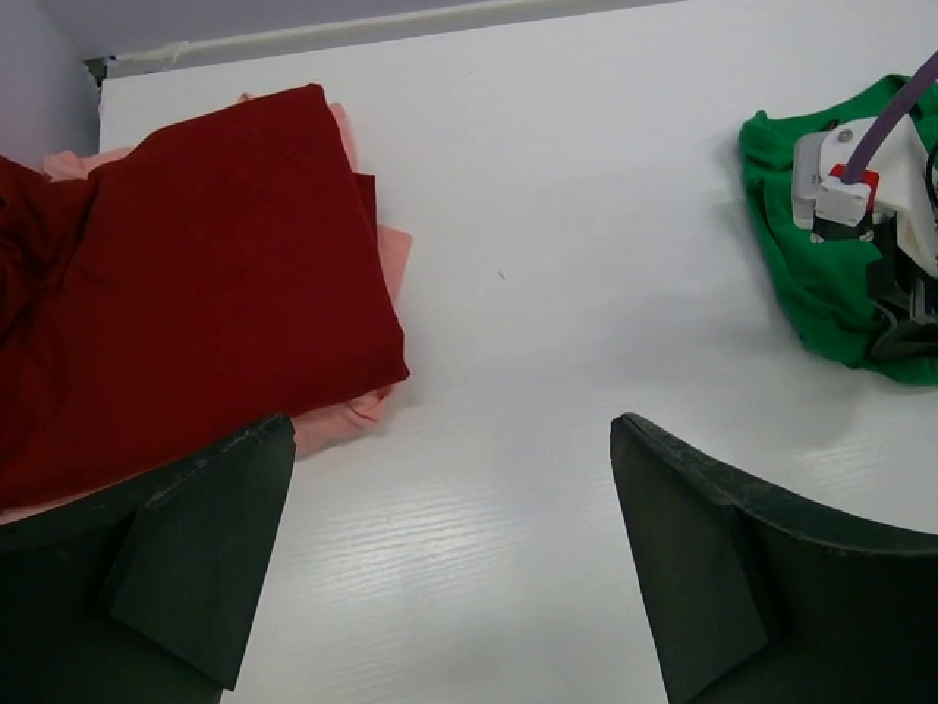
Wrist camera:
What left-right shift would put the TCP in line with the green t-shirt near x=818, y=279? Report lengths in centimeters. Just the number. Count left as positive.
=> -23.6
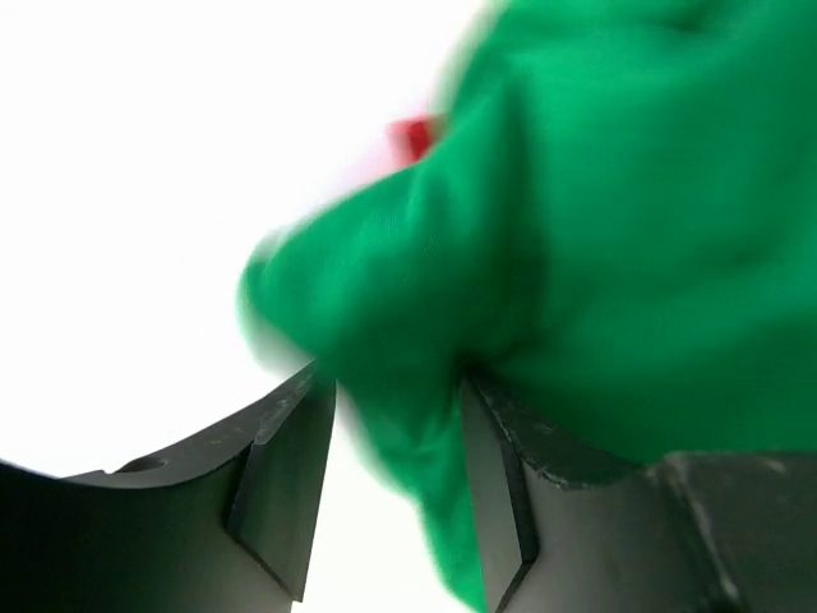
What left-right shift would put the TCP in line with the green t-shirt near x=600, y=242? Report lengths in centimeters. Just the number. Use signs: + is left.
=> -4.7
